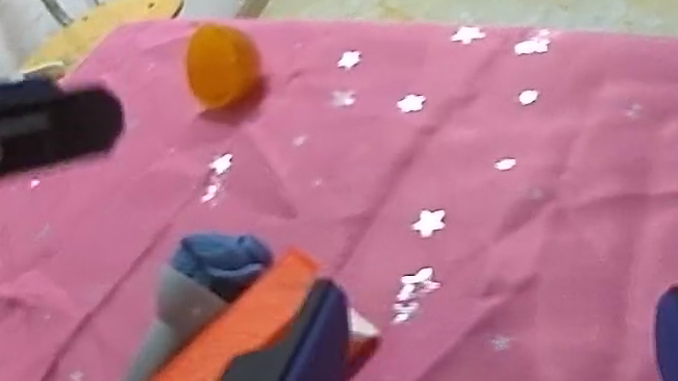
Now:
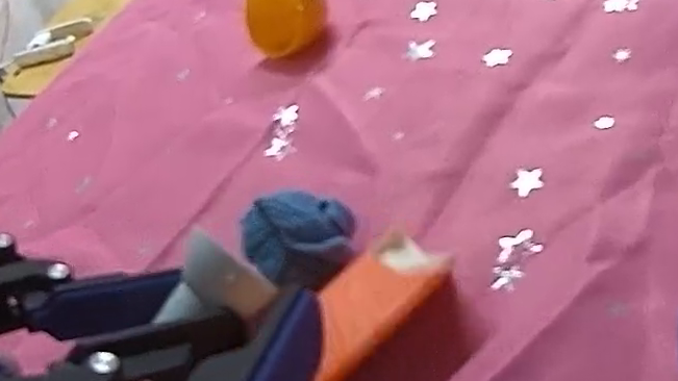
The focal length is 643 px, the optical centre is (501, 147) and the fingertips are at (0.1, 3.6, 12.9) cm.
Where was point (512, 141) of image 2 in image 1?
[419, 184]
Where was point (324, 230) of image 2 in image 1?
[241, 259]
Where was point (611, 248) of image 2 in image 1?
[502, 284]
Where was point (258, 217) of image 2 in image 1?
[184, 252]
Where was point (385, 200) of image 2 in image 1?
[302, 242]
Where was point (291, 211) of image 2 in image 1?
[212, 244]
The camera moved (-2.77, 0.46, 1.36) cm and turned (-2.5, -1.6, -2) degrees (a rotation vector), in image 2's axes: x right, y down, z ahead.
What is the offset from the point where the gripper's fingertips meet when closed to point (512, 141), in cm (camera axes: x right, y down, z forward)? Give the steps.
Match in image 1: (419, 184)
Lens distortion: small
With the camera's turn undone = (419, 184) rotated by (2.5, 1.6, 2) degrees = (437, 153)
Disparity in x = 437 - 512 = -75 px
Pixels from centre = 437 - 501 = -64 px
Depth = (focal length * move right - pixels from centre * move ahead) / disparity = (643 * (-2.77) - (-64) * 1.36) / (-75) = (-1781.11 - (-87.04)) / (-75) = -1694.07 / (-75) = 22.6 cm
Right of the camera = (x - centre x) * depth / focal length = (512 - 501) * 22.6 / 643 = 0.4 cm
Down from the camera = (y - centre y) * depth / focal length = (141 - 147) * 22.6 / 643 = -0.2 cm
Offset = (right, down, depth) - fingertips = (0.4, -0.2, 22.6) - (0.1, 3.6, 12.9) = (0.3, -3.8, 9.7) cm
Between the fingers? no
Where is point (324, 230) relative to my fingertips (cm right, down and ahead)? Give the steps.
Match in image 1: (241, 259)
Lens distortion: too large to triangulate
Estimated depth: about 18.2 cm
Right of the camera: about -5.2 cm
Down from the camera: about 2.4 cm
Offset = (right, down, depth) - fingertips = (-5.2, 2.4, 18.2) - (0.1, 3.6, 12.9) = (-5.3, -1.2, 5.3) cm
Between the fingers? no
